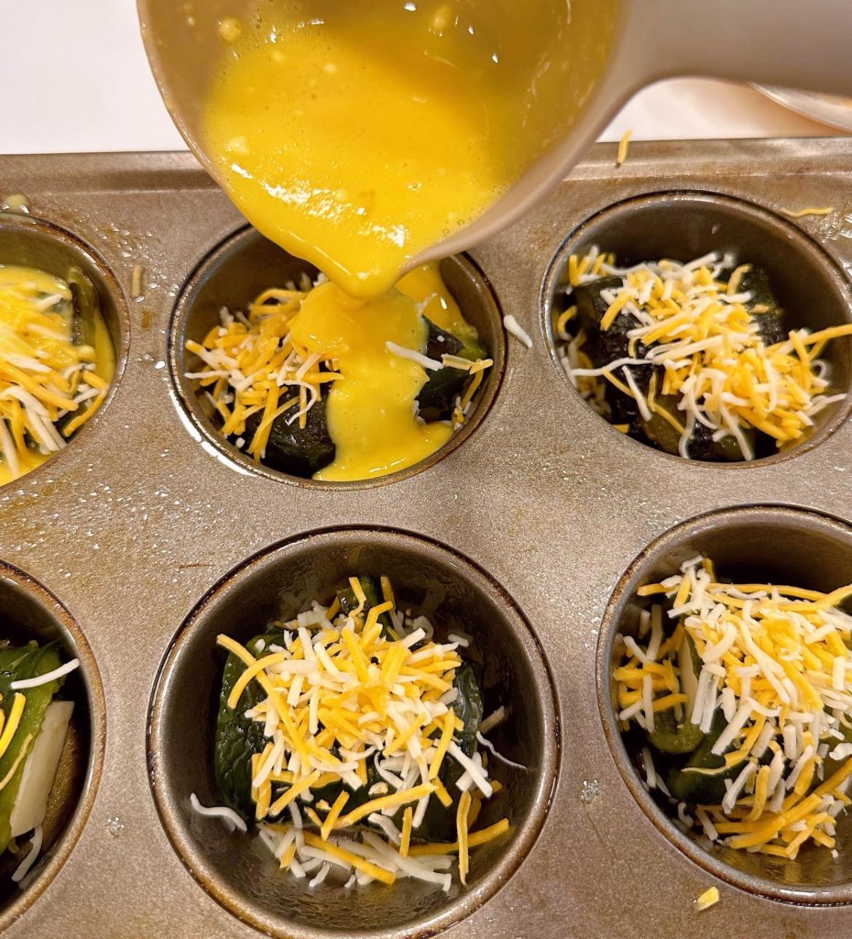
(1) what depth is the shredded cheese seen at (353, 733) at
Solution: Around 20.1 cm
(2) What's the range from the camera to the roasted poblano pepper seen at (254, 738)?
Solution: Around 21.0 cm
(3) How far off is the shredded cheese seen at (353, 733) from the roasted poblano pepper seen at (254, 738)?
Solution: Around 2.1 cm
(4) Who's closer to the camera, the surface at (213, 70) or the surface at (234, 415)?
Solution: The surface at (213, 70)
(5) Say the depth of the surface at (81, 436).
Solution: Around 22.9 cm
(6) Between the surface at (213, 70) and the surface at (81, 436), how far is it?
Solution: Around 7.8 cm
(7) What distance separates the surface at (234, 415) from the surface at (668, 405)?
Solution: Around 9.3 cm
